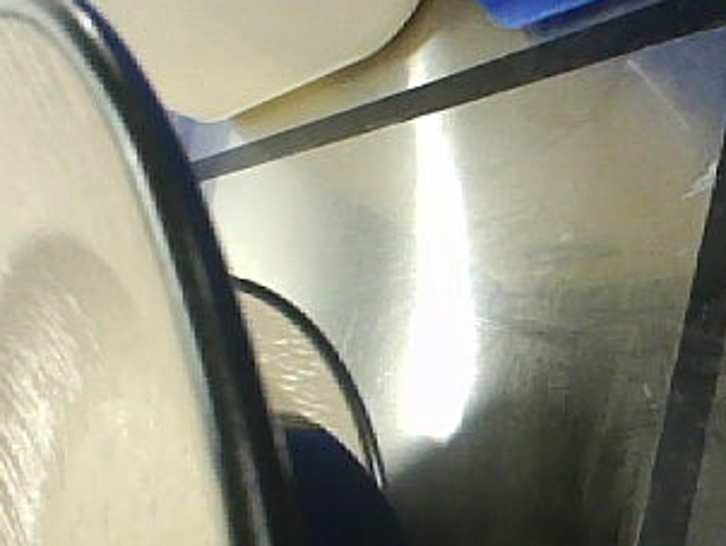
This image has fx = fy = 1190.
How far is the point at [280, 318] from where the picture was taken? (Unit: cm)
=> It's 37.0 cm away.
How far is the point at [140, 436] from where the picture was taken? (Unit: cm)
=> It's 17.3 cm away.
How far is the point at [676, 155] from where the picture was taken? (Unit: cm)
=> It's 36.1 cm away.
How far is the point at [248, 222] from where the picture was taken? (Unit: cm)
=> It's 58.8 cm away.
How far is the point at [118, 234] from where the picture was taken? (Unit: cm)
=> It's 15.7 cm away.
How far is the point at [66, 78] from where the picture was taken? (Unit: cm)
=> It's 13.9 cm away.
